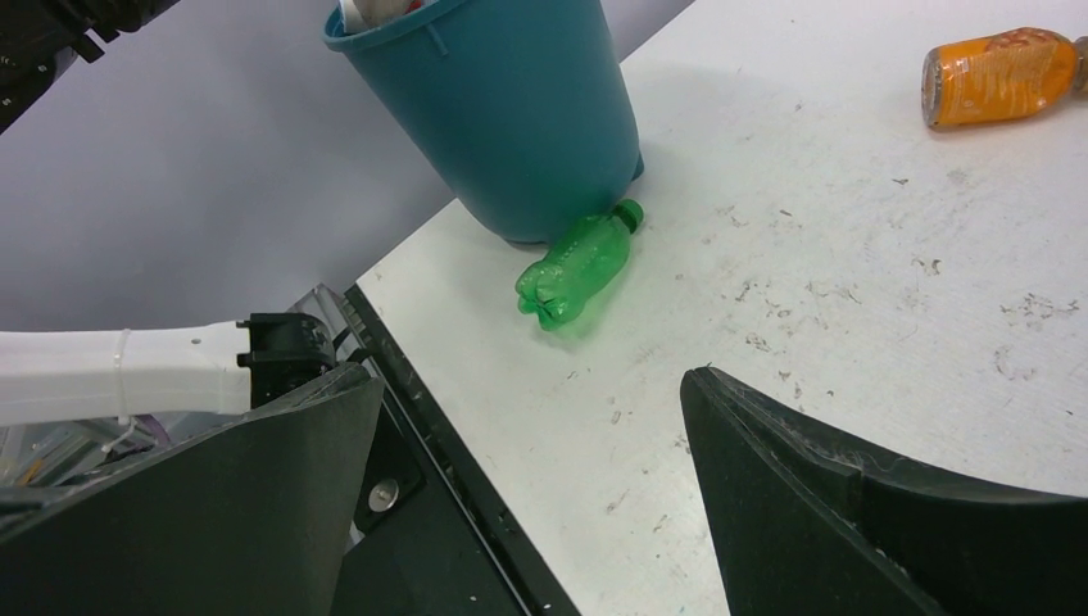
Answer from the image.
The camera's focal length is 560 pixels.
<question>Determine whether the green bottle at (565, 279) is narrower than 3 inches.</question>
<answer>Yes.</answer>
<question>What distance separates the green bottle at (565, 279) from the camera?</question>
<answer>47.5 centimetres.</answer>
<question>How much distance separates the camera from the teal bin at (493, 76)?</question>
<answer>43.1 centimetres.</answer>
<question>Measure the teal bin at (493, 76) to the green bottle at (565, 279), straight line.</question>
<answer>17.1 centimetres.</answer>
